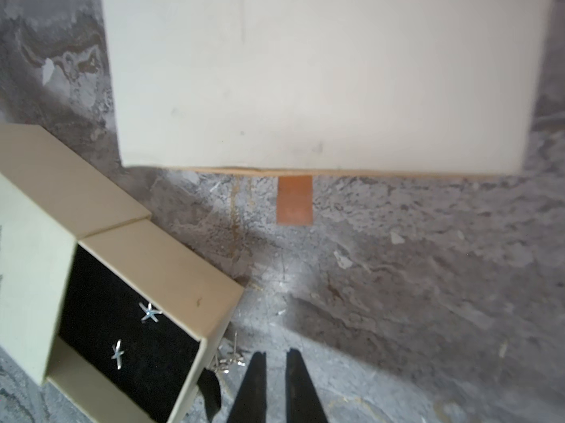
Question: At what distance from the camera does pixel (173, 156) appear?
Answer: 7.2cm.

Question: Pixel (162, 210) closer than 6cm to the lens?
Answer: Nope.

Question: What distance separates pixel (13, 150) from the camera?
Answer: 11.2cm.

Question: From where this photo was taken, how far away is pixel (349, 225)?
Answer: 9.6cm.

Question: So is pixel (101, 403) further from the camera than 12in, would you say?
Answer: Nope.

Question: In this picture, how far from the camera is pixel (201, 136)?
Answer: 6.8cm.

